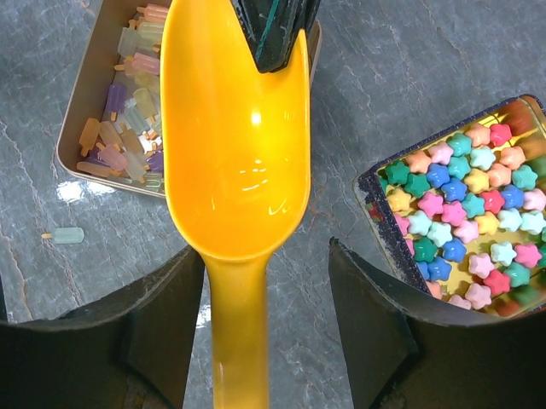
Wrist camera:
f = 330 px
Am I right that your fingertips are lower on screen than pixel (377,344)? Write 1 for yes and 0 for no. 0
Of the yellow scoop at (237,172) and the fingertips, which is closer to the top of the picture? the yellow scoop at (237,172)
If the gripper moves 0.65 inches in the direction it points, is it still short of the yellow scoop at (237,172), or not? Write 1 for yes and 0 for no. 1
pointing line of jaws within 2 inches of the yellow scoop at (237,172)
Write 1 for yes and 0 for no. 1
